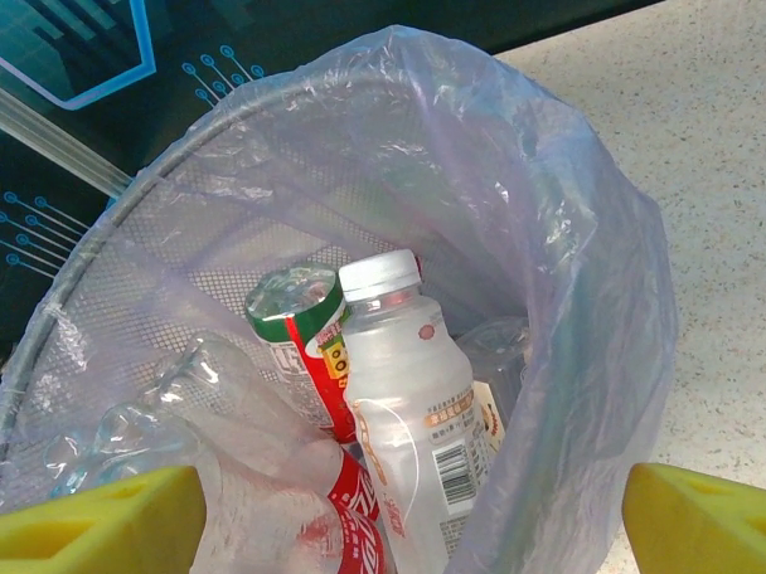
my fingertips and the white-capped bottle at <407, 416>: how far apart? Answer in a sentence.
=> The Euclidean distance from the gripper fingertips to the white-capped bottle at <407, 416> is 14.0 cm.
